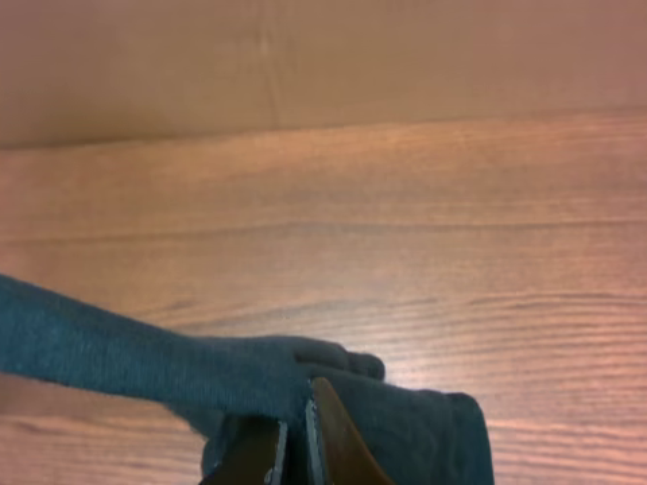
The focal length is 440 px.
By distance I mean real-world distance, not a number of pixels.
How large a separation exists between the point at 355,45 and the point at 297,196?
0.603 ft

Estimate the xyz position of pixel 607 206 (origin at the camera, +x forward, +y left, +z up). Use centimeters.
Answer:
(50.1, -31.3, 4.0)

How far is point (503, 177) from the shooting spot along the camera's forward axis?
0.531 m

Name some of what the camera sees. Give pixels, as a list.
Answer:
- cloth (33, 338)

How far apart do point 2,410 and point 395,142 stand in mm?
538

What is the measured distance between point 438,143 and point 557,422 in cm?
33.8

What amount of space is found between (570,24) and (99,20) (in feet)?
1.655

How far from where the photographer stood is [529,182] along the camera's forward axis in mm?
525

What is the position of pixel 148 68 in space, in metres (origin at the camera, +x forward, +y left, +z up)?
(0.507, 0.209, 0.209)

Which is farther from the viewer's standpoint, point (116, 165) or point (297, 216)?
point (116, 165)

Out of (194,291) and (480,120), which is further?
(480,120)

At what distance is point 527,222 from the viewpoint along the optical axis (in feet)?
1.630

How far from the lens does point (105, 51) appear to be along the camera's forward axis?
48.5cm

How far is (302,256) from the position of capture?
493 mm

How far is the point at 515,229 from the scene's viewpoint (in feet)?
1.620

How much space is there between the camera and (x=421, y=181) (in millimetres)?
538

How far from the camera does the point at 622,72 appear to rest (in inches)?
20.81
